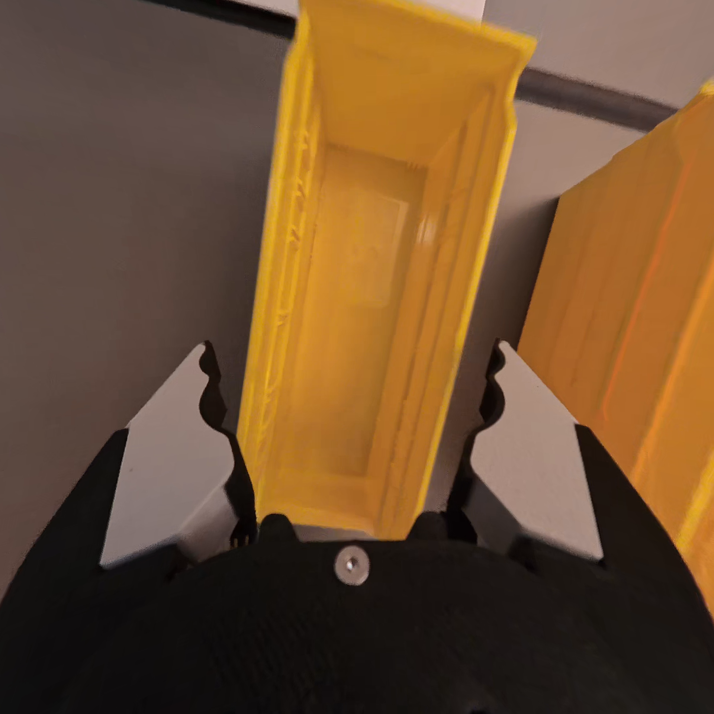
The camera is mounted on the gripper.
From the camera's point of view, is point 602,654 or the single bin located at 367,290 farther away?
single bin located at 367,290
From the camera's point of view, is point 305,476 or point 396,97 farther away?
point 305,476
how far away is point 33,260 from the camera in this shot
Use mm.
220
Find the depth of point 243,343. Use mm.
243
Estimate the real-world distance between point 602,654 and the single bin located at 367,290. Use mm.
226
Point 704,14 is how far from the camera in mm?
232
Measure the straight-line distance from point 305,476 to point 396,97. Use mm.
274
